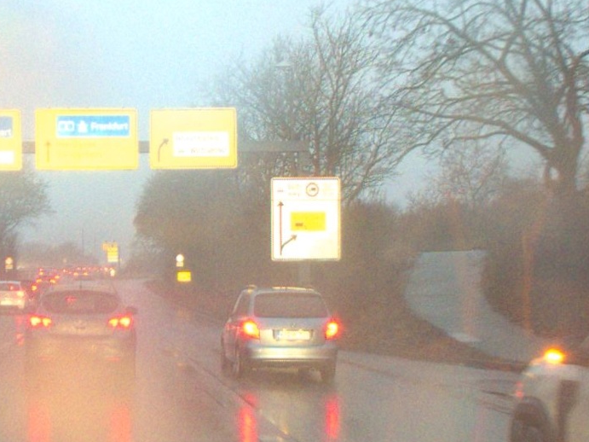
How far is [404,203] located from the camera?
48.1 metres

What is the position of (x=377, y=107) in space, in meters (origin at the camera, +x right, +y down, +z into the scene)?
(2.76, -3.70, 48.11)

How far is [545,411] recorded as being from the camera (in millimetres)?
8416

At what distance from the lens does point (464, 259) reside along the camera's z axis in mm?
47972

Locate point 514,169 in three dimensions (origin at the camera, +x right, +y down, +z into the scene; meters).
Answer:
(7.30, -1.62, 47.84)

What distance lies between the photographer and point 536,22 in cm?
2991

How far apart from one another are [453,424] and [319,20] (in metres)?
13.8

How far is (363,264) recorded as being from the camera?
1898 inches

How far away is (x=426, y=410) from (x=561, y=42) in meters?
18.7

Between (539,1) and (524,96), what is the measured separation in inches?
137

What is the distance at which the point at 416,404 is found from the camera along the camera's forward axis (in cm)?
4767

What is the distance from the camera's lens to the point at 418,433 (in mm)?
47510

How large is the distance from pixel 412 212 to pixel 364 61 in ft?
17.1

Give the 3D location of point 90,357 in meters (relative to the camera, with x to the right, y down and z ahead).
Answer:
(-3.05, 1.96, 20.46)

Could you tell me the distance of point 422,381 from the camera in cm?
4783

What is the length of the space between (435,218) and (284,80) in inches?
269

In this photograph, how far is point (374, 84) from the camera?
4805cm
